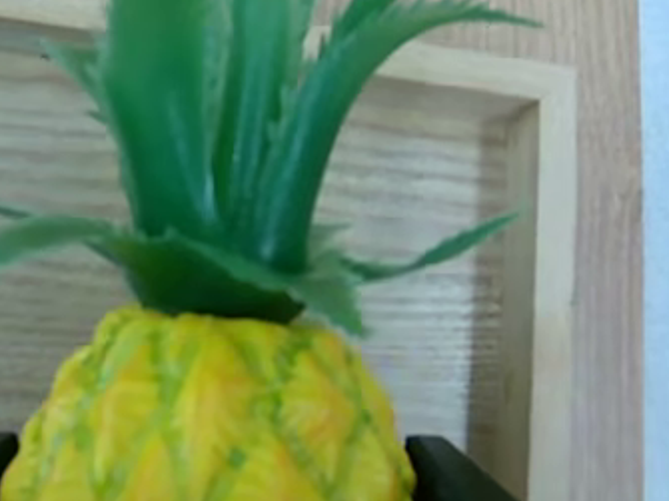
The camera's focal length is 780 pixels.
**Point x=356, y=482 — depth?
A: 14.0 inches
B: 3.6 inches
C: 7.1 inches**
B

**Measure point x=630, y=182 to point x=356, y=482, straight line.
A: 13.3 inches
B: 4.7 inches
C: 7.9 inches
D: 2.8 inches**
B

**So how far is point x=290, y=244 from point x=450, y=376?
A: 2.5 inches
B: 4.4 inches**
A

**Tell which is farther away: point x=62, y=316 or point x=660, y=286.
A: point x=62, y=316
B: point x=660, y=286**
B

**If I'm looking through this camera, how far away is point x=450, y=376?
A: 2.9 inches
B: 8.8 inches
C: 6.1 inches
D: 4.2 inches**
C

